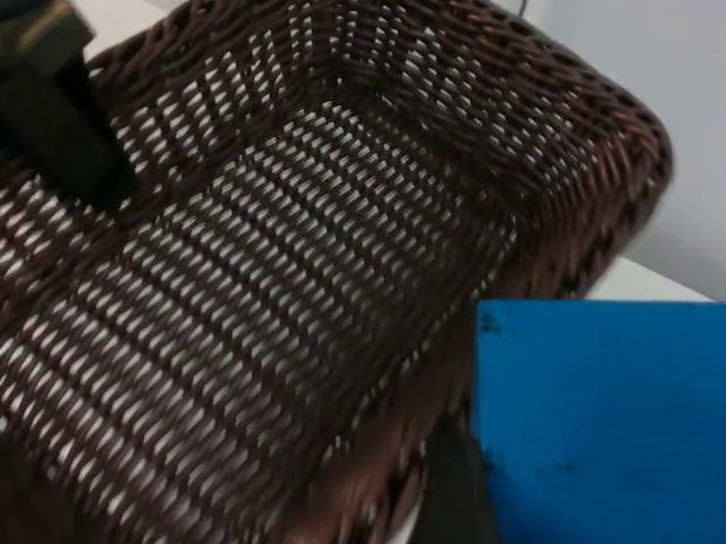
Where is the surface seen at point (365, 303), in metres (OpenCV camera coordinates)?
(0.003, 0.007, 0.443)

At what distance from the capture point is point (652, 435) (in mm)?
96

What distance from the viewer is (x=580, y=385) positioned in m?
0.10

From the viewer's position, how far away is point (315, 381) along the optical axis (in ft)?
1.35

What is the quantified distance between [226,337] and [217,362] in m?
0.02

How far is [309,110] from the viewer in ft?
1.69

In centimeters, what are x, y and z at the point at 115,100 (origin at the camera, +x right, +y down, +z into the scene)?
(-12.9, -10.0, 36.5)

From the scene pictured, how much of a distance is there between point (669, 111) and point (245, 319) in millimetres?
327

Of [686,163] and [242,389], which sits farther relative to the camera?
[686,163]

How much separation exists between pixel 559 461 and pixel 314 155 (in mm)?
426

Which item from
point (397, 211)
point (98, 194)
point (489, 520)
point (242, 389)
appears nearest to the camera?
point (489, 520)

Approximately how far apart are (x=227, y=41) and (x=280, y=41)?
0.05 meters

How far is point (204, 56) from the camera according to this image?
403mm

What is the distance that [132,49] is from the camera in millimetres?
358

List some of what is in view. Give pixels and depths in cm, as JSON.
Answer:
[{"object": "large blue block", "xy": [600, 418], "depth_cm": 9.8}]

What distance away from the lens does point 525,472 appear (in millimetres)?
97

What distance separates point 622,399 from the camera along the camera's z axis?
0.325 feet

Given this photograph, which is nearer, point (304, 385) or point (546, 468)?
point (546, 468)
